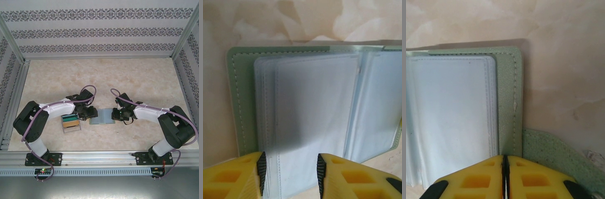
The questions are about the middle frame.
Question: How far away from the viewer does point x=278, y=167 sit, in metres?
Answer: Approximately 0.104 metres

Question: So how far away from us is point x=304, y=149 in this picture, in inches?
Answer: Approximately 4.2 inches

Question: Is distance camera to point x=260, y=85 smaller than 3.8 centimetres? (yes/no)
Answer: No

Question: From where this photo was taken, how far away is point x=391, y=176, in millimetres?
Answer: Approximately 68 millimetres

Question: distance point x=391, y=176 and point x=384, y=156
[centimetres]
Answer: Approximately 12.8 centimetres

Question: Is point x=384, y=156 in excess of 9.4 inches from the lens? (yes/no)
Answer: No

